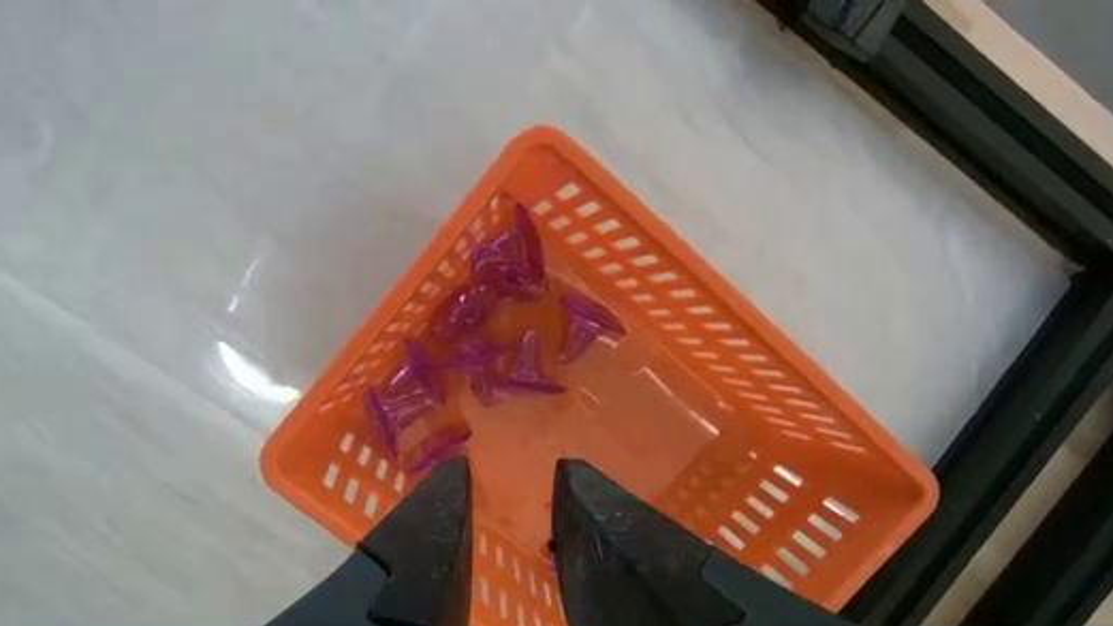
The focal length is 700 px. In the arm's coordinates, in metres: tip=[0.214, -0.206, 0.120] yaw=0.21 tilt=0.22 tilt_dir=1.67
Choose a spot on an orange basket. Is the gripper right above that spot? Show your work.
Orange basket: at (701, 409)
Spot straight below the gripper: (484, 387)
Error right in the picture ≈ 0.075 m
Error up in the picture ≈ -0.009 m
Picture right, in the arm's axes = (cos(yaw), sin(yaw)) = (cos(0.21), sin(0.21)) = (0.978, 0.208)
Picture up, in the arm's axes = (-sin(yaw), cos(yaw)) = (-0.208, 0.978)
Move = error right × picture right + error up × picture up = 0.075 × (0.978, 0.208) + (-0.009) × (-0.208, 0.978) = (0.075, 0.007) m
Target = tip + move = (0.214, -0.206) + (0.075, 0.007) = (0.289, -0.199) m
Length of the move = √(0.075² + 0.007²) = 0.075 m
Lined up (within 0.02 m)? 0.075 ≥ 0.02, so no
